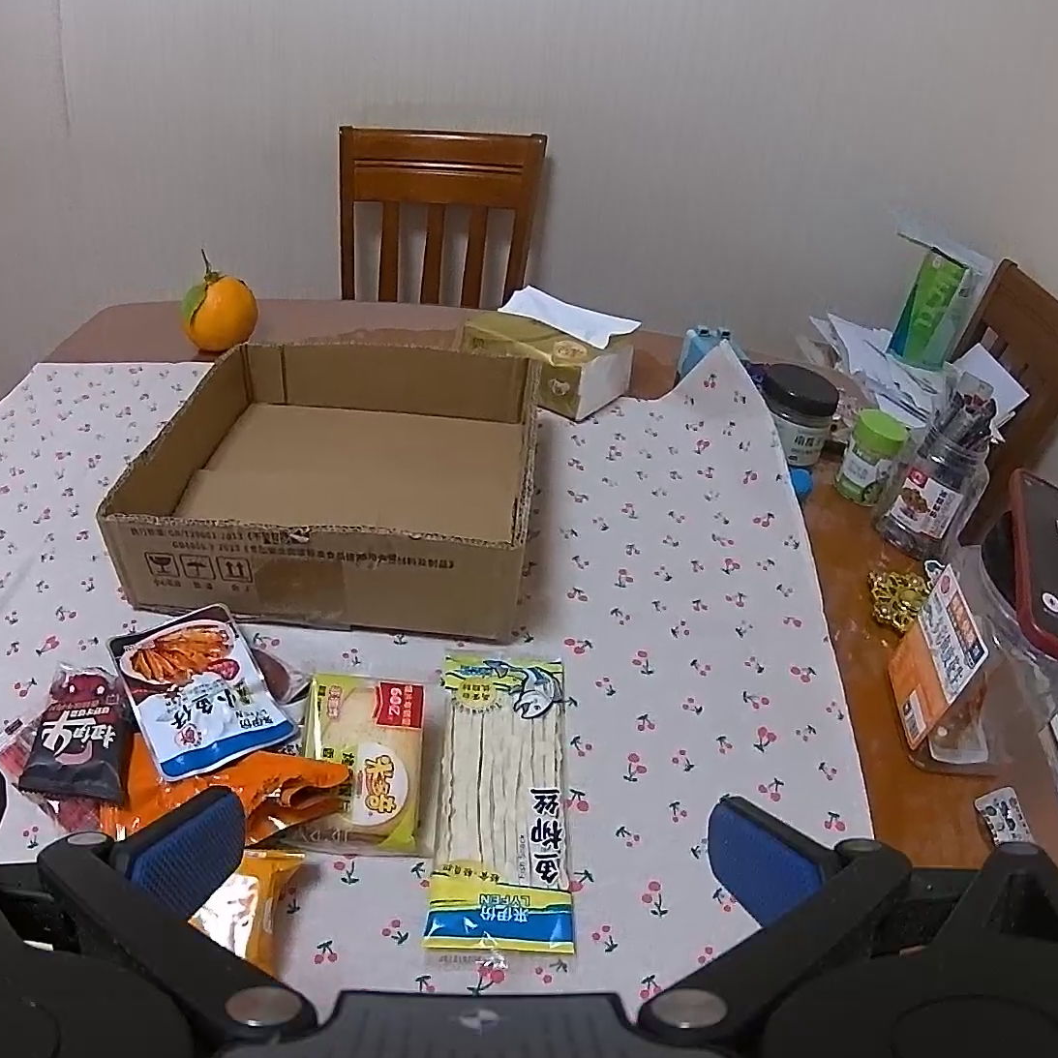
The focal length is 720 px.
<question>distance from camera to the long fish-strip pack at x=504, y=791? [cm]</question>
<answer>Approximately 35.6 cm.</answer>
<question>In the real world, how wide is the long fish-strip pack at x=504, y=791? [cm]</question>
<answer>Maybe 6.6 cm.</answer>
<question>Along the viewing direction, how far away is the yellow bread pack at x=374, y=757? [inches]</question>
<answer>The camera is 13.5 in from the yellow bread pack at x=374, y=757.</answer>
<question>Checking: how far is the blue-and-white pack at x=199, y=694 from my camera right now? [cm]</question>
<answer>The depth is 35.3 cm.</answer>
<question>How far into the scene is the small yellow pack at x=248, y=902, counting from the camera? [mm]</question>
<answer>The depth is 288 mm.</answer>
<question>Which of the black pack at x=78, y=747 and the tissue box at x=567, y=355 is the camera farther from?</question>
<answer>The tissue box is further.</answer>
